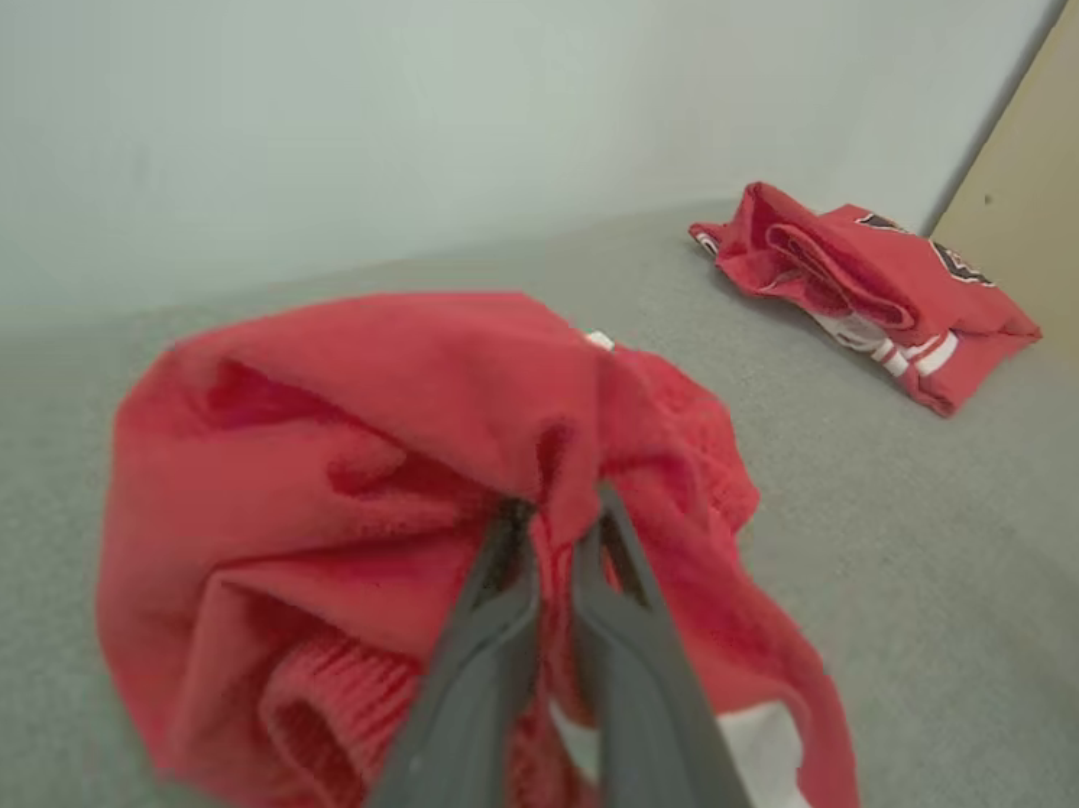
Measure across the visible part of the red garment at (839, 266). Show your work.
True size ~ 18.2 cm
Endpoints: (741, 204), (996, 365)
Size in the image = sqrt((996 - 741)**2 + (365 - 204)**2) = 302 px
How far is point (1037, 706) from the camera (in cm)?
24.2
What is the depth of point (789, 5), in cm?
64.8
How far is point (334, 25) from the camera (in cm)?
40.8
